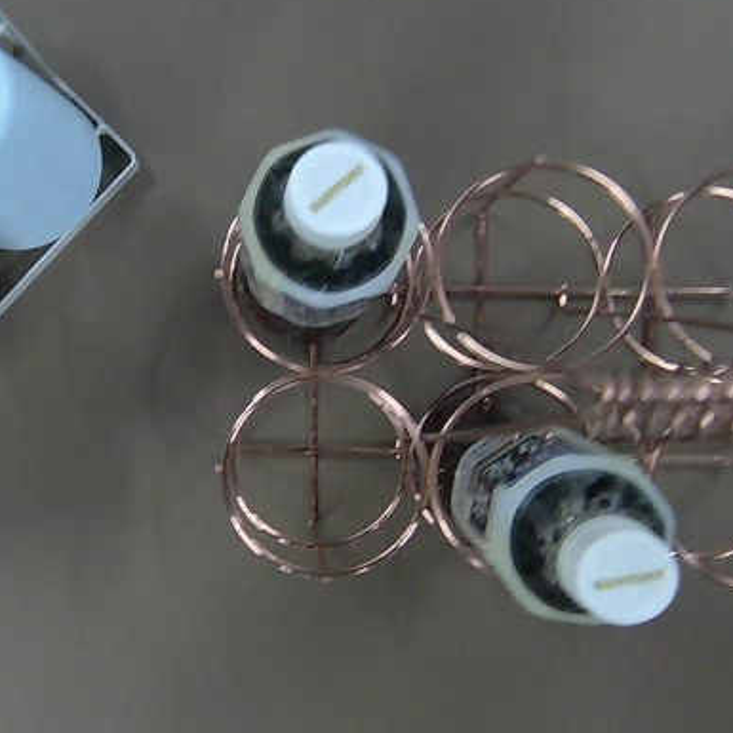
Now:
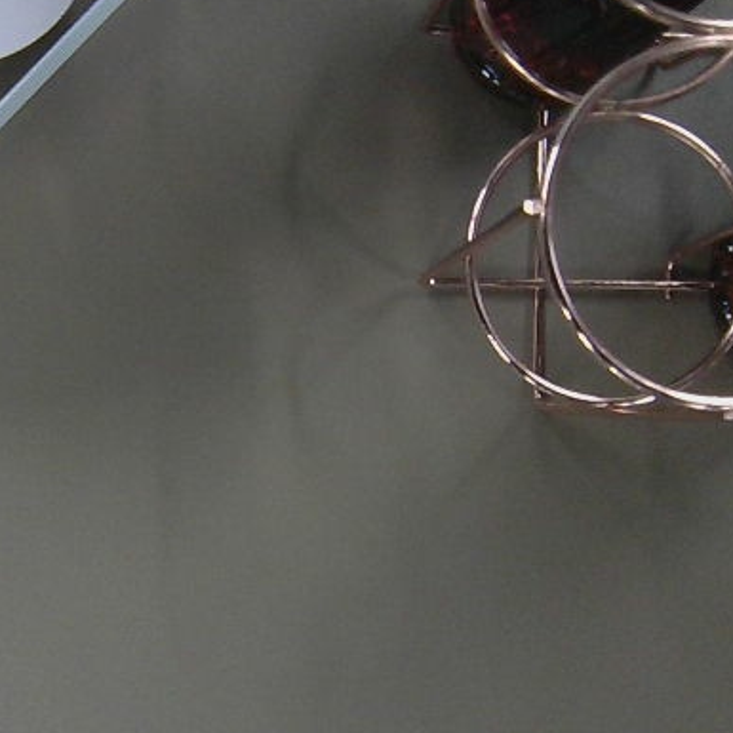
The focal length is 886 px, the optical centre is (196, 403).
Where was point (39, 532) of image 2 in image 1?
out of view
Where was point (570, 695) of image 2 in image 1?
out of view
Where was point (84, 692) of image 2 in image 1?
out of view
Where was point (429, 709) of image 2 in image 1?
out of view
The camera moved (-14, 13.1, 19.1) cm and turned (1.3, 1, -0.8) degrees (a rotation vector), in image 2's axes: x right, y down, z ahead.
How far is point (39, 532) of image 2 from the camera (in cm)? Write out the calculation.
In image 1: out of view, so can't triangulate
Estimated depth ≈ 32.6 cm
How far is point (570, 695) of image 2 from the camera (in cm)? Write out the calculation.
In image 1: out of view, so can't triangulate
Estimated depth ≈ 32.7 cm
